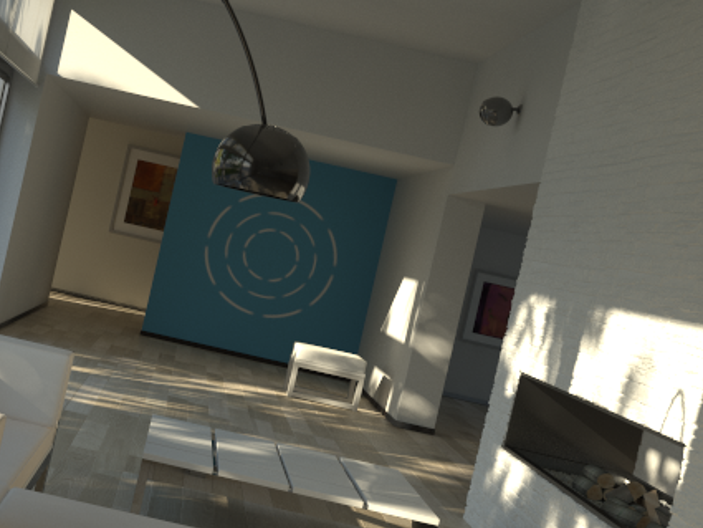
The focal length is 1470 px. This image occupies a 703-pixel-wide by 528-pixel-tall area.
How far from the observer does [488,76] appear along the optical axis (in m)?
11.5

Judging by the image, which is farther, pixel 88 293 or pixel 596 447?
pixel 88 293

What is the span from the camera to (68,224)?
19025 mm

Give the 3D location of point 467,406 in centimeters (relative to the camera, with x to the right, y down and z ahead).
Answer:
(123, 154, 1611)

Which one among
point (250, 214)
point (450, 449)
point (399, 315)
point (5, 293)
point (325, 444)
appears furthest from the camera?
point (250, 214)

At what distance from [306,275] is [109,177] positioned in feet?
15.2

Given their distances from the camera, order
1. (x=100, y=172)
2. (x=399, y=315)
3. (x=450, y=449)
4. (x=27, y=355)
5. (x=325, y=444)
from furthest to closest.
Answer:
(x=100, y=172) → (x=399, y=315) → (x=450, y=449) → (x=325, y=444) → (x=27, y=355)

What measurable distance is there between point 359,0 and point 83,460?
4.57 meters

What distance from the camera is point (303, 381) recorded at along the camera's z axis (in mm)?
14407

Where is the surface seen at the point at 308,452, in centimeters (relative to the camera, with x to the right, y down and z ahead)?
(-21, 90, 703)

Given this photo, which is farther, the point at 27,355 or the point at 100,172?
the point at 100,172

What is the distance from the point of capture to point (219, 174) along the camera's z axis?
13.6 ft

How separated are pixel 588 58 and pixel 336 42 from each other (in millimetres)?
4543

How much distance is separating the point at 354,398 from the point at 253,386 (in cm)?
88

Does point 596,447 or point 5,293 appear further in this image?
point 5,293

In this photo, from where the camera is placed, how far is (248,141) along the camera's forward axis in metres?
4.10

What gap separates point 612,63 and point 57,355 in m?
3.21

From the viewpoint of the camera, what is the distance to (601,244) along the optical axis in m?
6.74

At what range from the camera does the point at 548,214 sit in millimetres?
7821

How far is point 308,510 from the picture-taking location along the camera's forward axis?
233 inches

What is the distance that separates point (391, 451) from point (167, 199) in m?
9.34

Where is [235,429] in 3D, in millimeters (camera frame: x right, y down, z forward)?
(-761, 1086, 9620)

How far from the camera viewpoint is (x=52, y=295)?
18.3 meters
